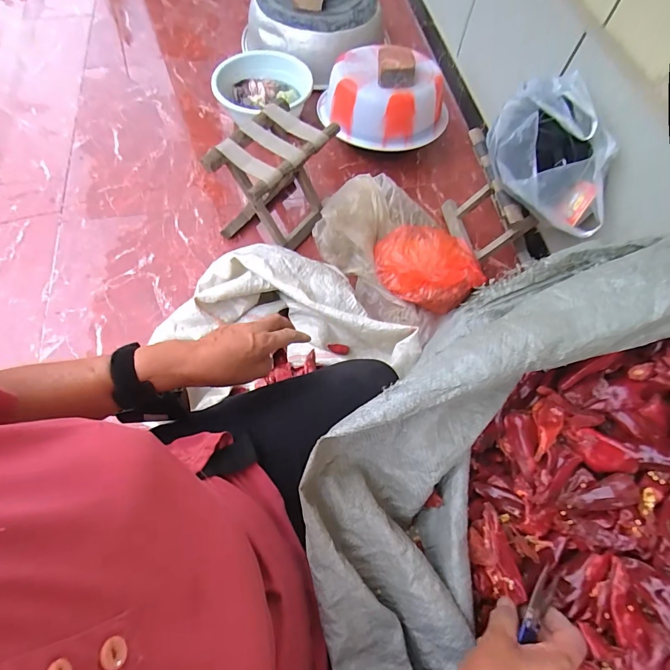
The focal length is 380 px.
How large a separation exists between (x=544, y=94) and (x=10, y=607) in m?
1.073

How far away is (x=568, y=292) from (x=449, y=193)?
1.022 meters

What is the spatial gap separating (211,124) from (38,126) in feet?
1.856

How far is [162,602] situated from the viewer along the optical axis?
20.3 cm

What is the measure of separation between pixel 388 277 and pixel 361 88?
617 mm

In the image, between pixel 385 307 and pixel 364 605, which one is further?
pixel 385 307

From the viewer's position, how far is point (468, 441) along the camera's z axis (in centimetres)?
37.5

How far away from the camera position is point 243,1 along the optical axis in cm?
159.7

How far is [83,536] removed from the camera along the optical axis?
0.606ft

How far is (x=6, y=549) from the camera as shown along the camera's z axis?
0.154 meters

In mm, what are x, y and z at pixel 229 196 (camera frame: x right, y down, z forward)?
(-340, -445, 1219)

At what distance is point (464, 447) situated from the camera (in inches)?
14.78

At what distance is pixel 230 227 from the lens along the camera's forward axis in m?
1.147

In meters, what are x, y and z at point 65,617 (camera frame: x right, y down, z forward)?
(-0.114, 0.120, 0.161)

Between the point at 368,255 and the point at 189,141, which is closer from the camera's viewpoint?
the point at 368,255

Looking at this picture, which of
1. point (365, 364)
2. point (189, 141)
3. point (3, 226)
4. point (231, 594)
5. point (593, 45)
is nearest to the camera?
point (231, 594)

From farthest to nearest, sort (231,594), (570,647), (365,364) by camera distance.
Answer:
(365,364)
(570,647)
(231,594)

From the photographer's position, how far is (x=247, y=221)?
1.151m

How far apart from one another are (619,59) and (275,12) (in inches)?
46.41

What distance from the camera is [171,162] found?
1252 mm

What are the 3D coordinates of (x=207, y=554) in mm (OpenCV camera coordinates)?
(-83, 143, 247)

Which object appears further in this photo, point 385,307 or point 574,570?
point 385,307

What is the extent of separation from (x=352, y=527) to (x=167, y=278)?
957mm
